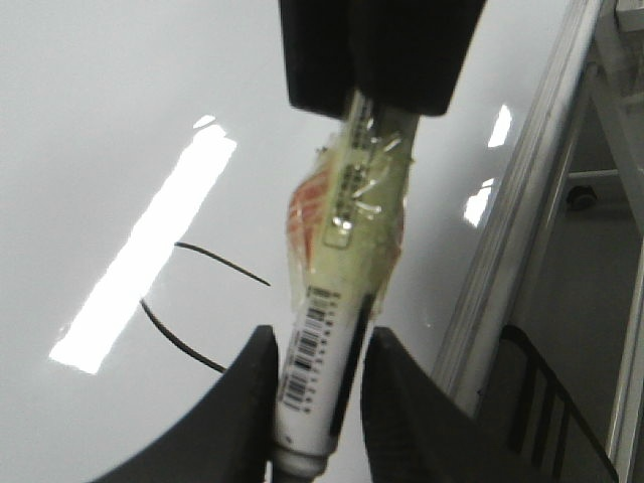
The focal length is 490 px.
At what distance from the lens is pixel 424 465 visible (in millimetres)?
77

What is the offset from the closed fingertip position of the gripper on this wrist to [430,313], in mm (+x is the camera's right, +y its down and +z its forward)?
(48, 8, 105)

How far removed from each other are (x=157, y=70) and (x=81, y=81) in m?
0.042

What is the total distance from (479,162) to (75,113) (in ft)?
0.720

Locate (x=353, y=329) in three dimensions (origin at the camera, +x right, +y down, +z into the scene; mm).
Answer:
(6, 21, 96)

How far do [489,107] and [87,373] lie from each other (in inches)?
9.65

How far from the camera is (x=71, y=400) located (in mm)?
196

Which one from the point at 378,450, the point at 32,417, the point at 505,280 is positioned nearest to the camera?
the point at 378,450

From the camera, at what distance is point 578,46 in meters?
0.302

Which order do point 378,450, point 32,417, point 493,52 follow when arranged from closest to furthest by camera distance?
point 378,450, point 32,417, point 493,52

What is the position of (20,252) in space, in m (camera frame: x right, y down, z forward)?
(-0.137, 0.014, 0.228)

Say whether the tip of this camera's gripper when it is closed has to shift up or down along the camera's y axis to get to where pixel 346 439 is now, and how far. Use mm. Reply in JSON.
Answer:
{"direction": "down", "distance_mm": 53}

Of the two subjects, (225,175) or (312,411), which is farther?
(225,175)

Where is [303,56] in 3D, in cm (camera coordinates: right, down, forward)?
(-0.4, -3.4, 10.2)

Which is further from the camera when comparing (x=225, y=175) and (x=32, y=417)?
(x=225, y=175)

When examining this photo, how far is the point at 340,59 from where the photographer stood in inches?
3.96

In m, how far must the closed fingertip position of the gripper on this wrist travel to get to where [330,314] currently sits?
0.026

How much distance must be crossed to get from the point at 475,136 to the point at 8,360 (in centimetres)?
24.6

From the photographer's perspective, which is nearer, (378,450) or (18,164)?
(378,450)

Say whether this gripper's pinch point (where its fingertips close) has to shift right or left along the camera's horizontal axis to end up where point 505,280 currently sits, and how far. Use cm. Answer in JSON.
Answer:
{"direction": "right", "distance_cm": 8.3}

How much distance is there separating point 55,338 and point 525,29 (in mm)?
320

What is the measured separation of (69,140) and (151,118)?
0.139 ft

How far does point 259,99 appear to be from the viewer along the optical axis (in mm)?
278

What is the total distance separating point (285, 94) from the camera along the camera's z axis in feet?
0.918

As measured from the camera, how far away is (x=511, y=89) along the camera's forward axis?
0.297 meters

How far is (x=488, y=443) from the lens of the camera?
0.235 ft

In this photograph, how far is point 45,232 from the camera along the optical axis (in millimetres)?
234
